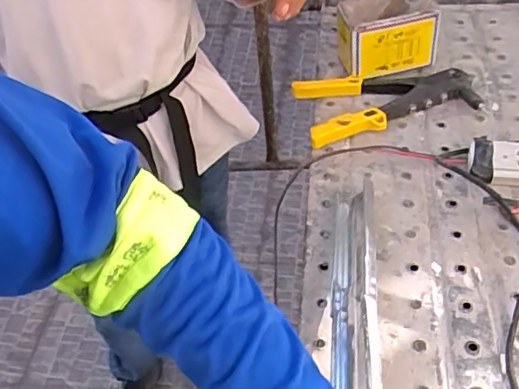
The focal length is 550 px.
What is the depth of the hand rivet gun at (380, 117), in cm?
78.6
